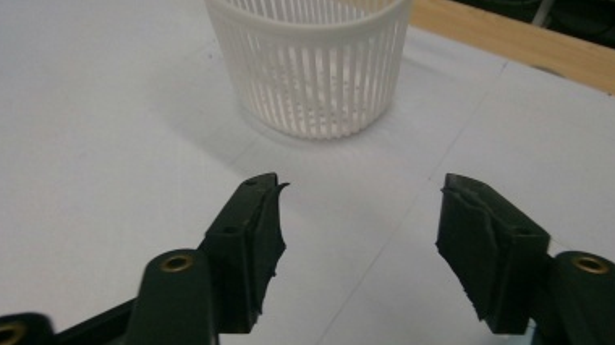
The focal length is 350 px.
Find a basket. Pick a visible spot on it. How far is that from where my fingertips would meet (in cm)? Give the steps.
Where the fingertips would meet: at (360, 219), depth ≈ 11.2 cm
Basket: at (313, 49), depth ≈ 17.6 cm
Ahead = object depth - fingertip depth = 17.6 - 11.2 = 6.4 cm
Right of the fingertips ≈ -1.8 cm
Down from the fingertips ≈ -8.1 cm
Straight-line distance = sqrt(ahead^2 + right^2 + down^2) = sqrt(6.4^2 + (-1.8)^2 + (-8.1)^2) = 10.5 cm
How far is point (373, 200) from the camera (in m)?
0.22
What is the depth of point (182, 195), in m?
0.23
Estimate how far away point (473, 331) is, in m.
0.18
